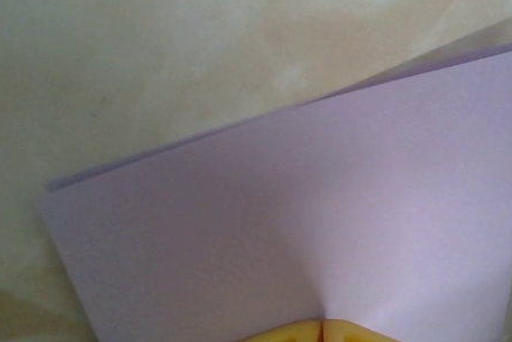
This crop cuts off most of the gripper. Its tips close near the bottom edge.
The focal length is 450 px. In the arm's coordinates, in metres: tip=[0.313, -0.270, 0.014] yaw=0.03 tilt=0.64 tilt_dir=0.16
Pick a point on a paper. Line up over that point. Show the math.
Paper: at (364, 206)
Going straight down, the gripper lands at: (318, 340)
Error right in the image ≈ 0.010 m
Error up in the image ≈ 0.029 m
Image right, in the arm's axes = (cos(yaw), sin(yaw)) = (cos(0.03), sin(0.03)) = (1.000, 0.030)
Image up, in the arm's axes = (-sin(yaw), cos(yaw)) = (-0.030, 1.000)
Move = error right × image right + error up × image up = 0.010 × (1.000, 0.030) + 0.029 × (-0.030, 1.000) = (0.009, 0.029) m
New position = tip + move = (0.313, -0.270) + (0.009, 0.029) = (0.322, -0.241) m
Distance to move = √(0.009² + 0.029²) = 0.030 m
Lined up before the move (within 0.02 m)? 0.030 ≥ 0.02, so no
